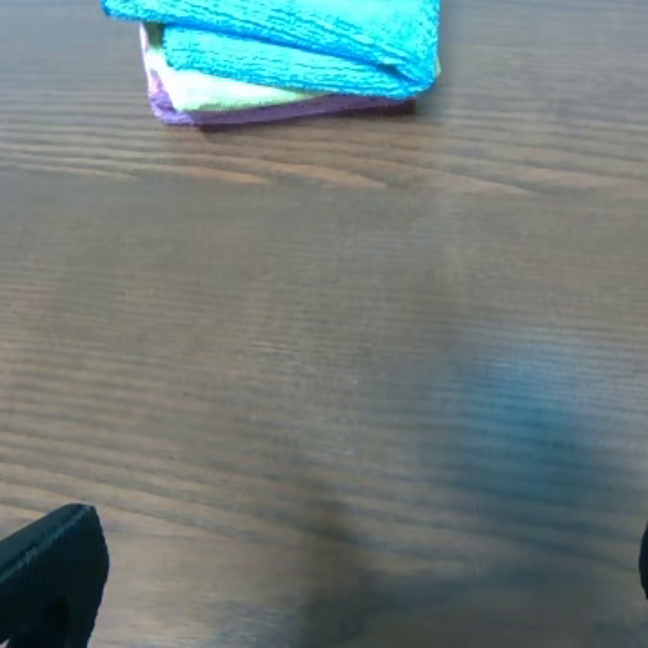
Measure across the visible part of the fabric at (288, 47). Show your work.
Actual size ≈ 13.3 cm
Opposite edges: (164, 47), (436, 47)
Size in pixels = 436 - 164 = 272 px
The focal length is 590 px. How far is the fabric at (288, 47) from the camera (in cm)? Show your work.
Depth = focal length * actual size / size in pixels = 590 * 13.3 / 272 = 28.8 cm
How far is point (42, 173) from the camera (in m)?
0.32
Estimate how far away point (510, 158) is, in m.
0.31
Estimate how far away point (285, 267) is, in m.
0.27
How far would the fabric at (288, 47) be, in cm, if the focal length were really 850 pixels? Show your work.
Depth = focal length * actual size / size in pixels = 850 * 13.3 / 272 = 41.6 cm
